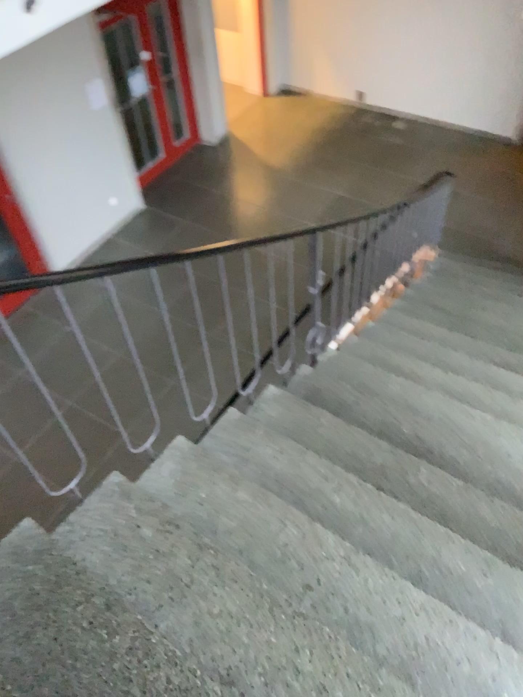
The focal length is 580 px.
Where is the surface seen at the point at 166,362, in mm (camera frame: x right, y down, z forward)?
(-312, 69, 1935)

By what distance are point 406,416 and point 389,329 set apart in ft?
3.53

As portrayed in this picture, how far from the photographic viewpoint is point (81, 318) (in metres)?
1.55

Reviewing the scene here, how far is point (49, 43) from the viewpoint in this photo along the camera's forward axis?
1901 millimetres

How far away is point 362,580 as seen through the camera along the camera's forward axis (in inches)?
72.0

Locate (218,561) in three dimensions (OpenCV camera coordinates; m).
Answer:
(-0.13, 0.66, 1.76)

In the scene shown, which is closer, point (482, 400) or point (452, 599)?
point (452, 599)

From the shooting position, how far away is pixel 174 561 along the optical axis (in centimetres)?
174

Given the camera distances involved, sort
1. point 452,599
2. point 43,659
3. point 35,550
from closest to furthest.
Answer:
point 43,659 → point 35,550 → point 452,599

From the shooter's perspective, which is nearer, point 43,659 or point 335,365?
point 43,659

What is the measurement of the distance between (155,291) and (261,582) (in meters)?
0.93

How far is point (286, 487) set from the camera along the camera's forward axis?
2.23 meters

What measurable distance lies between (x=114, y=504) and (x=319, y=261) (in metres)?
1.44

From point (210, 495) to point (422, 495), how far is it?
0.87 meters

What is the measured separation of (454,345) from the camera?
3.87 metres

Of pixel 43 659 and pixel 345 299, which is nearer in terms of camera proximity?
pixel 43 659

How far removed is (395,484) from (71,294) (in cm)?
153

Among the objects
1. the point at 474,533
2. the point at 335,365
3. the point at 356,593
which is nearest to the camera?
the point at 356,593

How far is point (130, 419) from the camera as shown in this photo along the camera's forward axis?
192 cm

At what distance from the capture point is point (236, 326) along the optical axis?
2.23 meters

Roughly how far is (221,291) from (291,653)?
114 cm

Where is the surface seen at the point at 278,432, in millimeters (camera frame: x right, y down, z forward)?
(75, 394, 2504)

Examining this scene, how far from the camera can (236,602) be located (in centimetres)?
166
